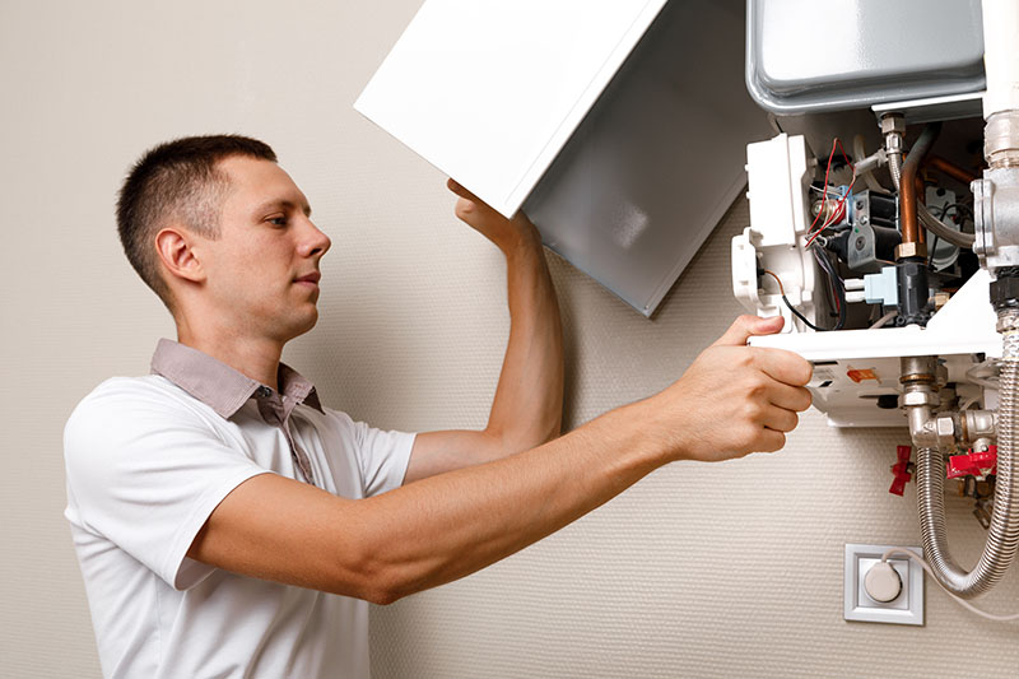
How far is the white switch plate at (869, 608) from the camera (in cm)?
115.4
